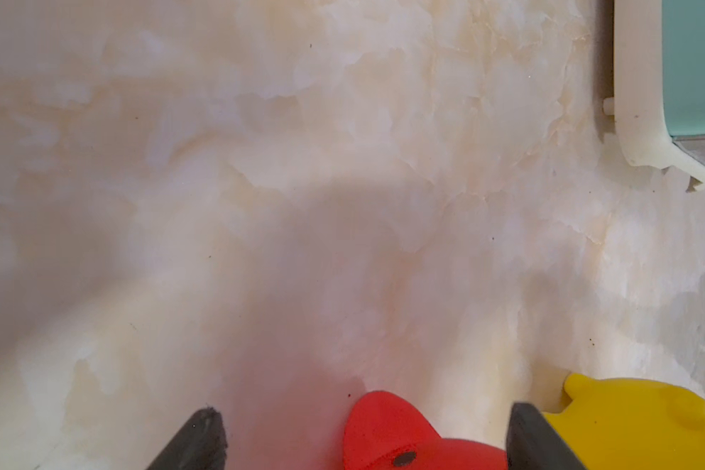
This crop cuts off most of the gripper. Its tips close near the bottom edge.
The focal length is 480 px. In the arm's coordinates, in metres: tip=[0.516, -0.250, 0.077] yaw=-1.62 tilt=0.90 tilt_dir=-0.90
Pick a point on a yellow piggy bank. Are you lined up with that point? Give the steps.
Yellow piggy bank: pixel (669, 456)
Spot straight below the gripper: (224, 364)
Offset right in the picture: about 0.186 m
Offset up in the picture: about -0.066 m
Picture right, in the arm's axes = (cos(yaw), sin(yaw)) = (cos(-1.62), sin(-1.62)) = (-0.049, -0.999)
Picture up, in the arm's axes = (-sin(yaw), cos(yaw)) = (0.999, -0.049)
Move = offset right * picture right + offset up * picture up = 0.186 * (-0.049, -0.999) + (-0.066) * (0.999, -0.049) = (-0.075, -0.183) m
Target = tip + move = (0.516, -0.250) + (-0.075, -0.183) = (0.441, -0.433) m
Length of the move = sqrt((-0.075)^2 + (-0.183)^2) = 0.198 m
Lined up (within 0.02 m)? 0.198 >= 0.02, so no
